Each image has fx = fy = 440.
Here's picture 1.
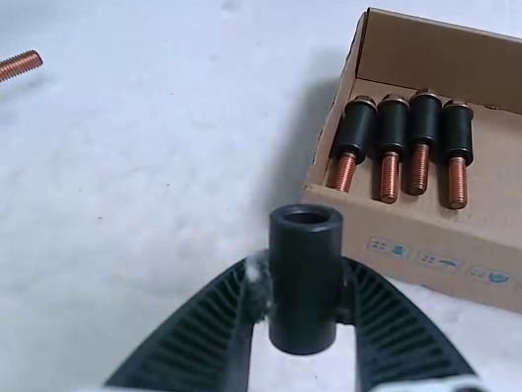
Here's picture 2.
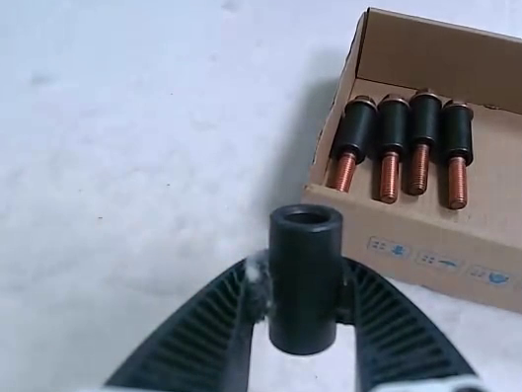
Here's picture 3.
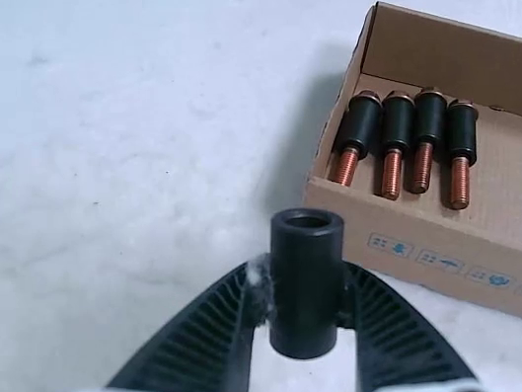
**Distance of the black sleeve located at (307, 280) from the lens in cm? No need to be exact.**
About 12 cm.

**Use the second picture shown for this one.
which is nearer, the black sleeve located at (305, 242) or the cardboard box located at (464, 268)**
The black sleeve.

